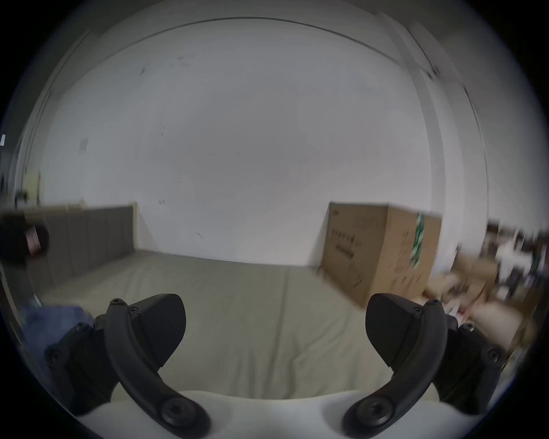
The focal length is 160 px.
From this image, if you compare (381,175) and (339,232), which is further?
(381,175)

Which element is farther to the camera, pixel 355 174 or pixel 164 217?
pixel 355 174

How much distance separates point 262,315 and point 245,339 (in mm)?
147

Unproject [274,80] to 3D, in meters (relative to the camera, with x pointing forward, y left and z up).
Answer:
(0.991, 0.003, 1.117)

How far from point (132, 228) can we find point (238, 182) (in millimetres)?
924

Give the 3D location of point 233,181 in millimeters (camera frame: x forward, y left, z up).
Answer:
(1068, 282, 261)

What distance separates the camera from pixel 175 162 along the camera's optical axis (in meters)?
1.000

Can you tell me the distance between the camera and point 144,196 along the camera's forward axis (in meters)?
0.991

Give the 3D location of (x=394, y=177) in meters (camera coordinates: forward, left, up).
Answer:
(1.187, -1.095, 0.390)

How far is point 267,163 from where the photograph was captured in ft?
3.541

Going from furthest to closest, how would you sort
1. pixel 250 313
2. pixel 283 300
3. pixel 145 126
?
1. pixel 145 126
2. pixel 283 300
3. pixel 250 313

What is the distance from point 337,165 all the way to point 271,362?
1232 millimetres

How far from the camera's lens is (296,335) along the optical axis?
462mm

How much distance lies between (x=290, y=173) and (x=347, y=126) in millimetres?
650

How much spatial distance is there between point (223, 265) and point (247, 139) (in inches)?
34.23

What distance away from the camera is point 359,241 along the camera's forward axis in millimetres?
758

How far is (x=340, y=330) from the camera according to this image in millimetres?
487

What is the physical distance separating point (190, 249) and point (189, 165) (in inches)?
24.23

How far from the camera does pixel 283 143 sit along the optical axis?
1072 millimetres

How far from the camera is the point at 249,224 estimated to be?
1114 millimetres

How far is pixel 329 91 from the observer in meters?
1.033

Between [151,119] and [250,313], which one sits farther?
[151,119]

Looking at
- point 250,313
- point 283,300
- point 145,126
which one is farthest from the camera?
point 145,126
